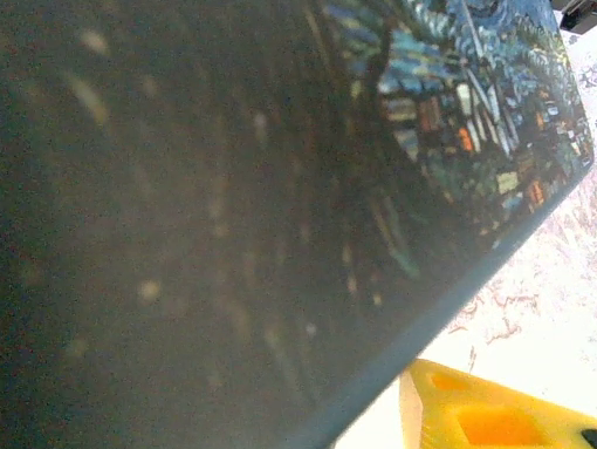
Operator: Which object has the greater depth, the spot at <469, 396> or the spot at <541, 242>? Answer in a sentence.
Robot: In terms of distance to the camera, between the spot at <469, 396> and the spot at <541, 242> the larger belongs to the spot at <541, 242>.
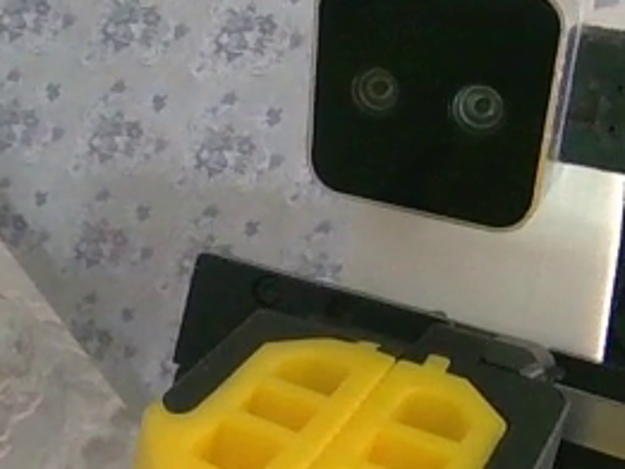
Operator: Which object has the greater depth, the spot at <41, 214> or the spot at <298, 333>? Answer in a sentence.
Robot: In terms of distance to the camera, between the spot at <41, 214> and the spot at <298, 333> the larger belongs to the spot at <41, 214>.
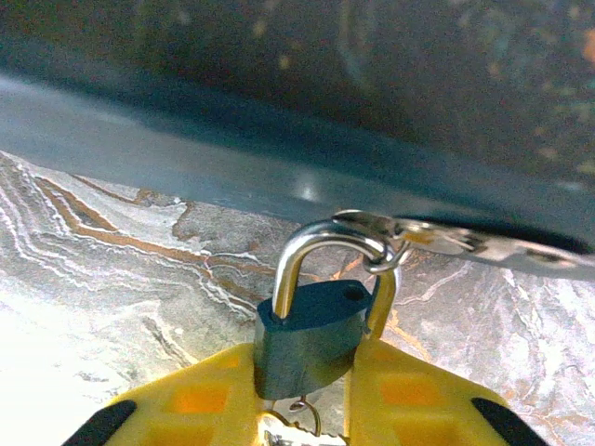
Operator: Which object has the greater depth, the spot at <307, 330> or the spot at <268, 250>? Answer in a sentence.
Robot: In terms of distance to the camera, between the spot at <307, 330> and the spot at <268, 250> the larger belongs to the spot at <268, 250>.
